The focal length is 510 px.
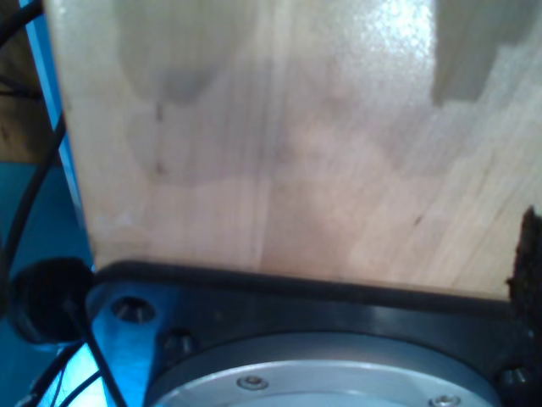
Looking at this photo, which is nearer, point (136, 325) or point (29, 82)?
point (136, 325)

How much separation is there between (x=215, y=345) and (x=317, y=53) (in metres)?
0.084

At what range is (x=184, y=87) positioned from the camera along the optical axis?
99 mm

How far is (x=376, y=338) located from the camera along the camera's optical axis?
0.136 m

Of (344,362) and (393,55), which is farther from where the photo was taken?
(344,362)

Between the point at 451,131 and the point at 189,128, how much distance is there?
5.3 centimetres

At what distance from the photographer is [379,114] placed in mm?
102

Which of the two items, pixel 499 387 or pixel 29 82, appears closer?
pixel 499 387

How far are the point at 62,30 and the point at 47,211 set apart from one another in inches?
40.98

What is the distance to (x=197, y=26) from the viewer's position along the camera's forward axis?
0.091 m

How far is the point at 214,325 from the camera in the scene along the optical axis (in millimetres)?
143

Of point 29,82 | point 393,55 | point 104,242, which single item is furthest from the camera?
point 29,82

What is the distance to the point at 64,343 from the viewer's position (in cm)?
14.7

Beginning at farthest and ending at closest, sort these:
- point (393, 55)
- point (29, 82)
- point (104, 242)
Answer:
point (29, 82) > point (104, 242) > point (393, 55)

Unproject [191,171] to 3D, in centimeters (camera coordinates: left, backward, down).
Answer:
(1.7, -11.3, -0.8)

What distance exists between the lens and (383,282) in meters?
0.137

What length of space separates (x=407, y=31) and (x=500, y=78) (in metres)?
0.020

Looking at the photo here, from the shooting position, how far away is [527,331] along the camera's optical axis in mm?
141

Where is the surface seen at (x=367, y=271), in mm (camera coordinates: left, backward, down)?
(-26, -134, 17)

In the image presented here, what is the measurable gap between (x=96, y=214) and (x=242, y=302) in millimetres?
43

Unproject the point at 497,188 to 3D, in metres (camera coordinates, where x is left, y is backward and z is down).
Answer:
(-0.050, -0.114, -0.004)

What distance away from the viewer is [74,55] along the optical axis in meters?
0.096

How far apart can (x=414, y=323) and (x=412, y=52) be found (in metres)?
0.076
